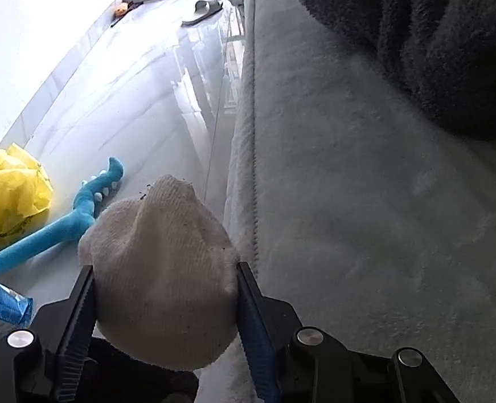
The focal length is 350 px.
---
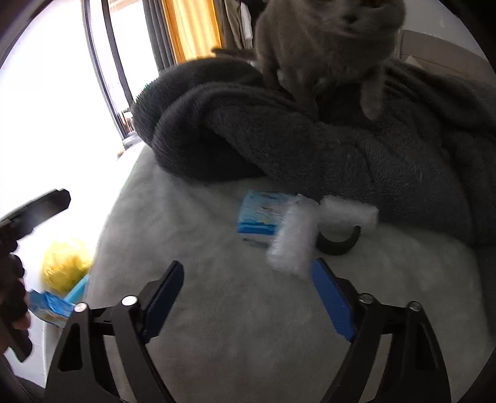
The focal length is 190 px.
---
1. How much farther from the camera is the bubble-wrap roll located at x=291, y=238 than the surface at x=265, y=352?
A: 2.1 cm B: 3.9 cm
B
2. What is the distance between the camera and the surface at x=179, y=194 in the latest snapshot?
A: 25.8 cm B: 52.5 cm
A
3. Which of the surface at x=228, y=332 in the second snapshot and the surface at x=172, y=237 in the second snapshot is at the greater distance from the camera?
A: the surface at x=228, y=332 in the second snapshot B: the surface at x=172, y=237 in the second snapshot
B
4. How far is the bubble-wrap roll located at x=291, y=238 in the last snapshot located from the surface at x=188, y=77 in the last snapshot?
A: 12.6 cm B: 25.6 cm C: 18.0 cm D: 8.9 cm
B
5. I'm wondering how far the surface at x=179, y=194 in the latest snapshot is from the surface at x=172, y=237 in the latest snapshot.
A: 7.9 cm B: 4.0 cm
A
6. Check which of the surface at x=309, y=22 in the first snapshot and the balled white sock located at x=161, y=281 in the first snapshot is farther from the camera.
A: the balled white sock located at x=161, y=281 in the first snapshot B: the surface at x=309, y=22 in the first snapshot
B
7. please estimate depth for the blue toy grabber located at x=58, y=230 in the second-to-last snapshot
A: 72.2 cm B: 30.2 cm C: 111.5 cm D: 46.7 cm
A
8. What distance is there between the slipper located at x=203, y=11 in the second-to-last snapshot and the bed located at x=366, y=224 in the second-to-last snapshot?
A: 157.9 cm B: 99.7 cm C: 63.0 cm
A
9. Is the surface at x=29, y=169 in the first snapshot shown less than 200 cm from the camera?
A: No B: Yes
B
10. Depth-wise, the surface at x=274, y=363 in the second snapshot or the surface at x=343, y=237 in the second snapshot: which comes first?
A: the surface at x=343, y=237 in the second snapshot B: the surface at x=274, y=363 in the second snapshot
B
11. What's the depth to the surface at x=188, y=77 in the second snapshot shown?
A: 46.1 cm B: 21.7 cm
B
